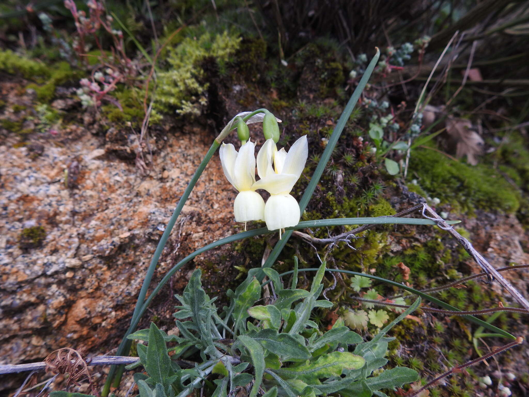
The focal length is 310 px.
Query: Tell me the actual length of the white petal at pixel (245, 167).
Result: Approximately 1.8 cm.
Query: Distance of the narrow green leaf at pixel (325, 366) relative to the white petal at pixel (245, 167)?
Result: Approximately 7.6 cm.
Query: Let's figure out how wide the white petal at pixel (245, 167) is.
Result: Approximately 0.7 cm.
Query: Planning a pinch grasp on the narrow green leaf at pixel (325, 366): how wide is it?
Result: Approximately 0.8 cm.
